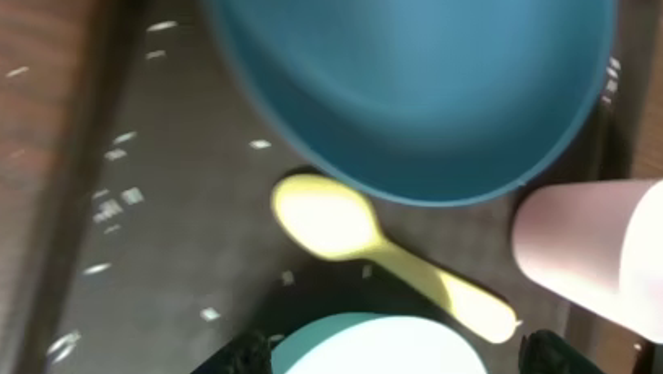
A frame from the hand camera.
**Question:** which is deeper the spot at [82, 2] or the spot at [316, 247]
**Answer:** The spot at [316, 247]

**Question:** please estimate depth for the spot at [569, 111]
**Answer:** 0.247 metres

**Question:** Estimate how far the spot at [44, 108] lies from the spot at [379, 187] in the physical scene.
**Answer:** 0.127 metres

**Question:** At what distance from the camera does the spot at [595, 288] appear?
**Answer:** 0.232 metres

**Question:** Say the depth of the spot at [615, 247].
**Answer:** 0.219 metres

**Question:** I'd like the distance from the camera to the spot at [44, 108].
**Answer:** 0.204 metres

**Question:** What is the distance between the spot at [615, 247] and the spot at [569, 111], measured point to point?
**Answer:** 0.070 metres

